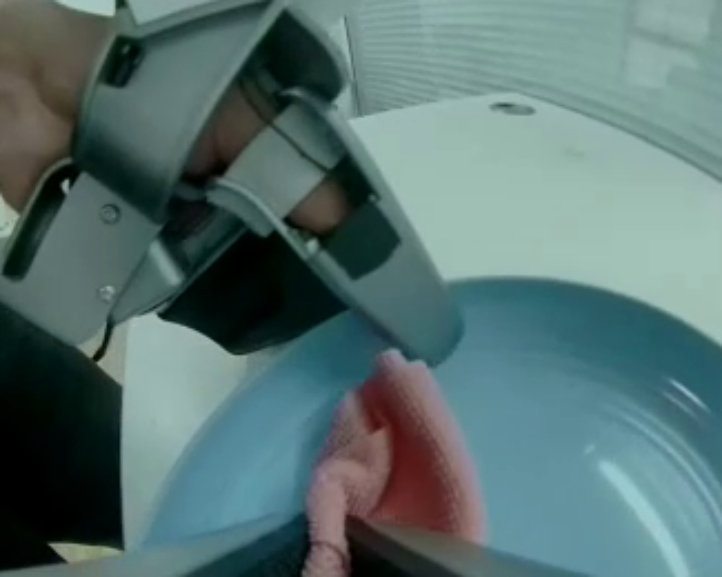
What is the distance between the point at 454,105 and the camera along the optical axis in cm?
49.5

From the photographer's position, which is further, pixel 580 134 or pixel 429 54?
pixel 429 54

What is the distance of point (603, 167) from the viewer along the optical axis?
0.306 meters

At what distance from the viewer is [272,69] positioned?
0.097 meters

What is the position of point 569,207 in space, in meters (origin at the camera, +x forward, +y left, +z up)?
(0.253, -0.168, 0.069)

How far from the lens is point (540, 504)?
101mm

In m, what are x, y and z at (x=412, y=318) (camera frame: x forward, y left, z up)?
(0.128, -0.020, -0.011)

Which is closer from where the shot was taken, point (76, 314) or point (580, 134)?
point (76, 314)

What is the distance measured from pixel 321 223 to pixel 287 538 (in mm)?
92

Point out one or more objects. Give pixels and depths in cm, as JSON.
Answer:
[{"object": "pink cloth", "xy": [405, 453], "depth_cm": 9.5}]

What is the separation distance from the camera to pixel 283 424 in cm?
11.7

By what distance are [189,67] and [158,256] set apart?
2.44 inches

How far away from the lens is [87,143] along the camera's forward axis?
0.237 ft

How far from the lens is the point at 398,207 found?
11.4cm

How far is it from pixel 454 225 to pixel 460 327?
0.130 meters

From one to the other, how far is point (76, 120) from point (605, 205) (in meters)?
0.335

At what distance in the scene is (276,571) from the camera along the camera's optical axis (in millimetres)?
53

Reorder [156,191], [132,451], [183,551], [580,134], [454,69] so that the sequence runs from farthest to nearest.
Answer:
[454,69] → [580,134] → [132,451] → [156,191] → [183,551]
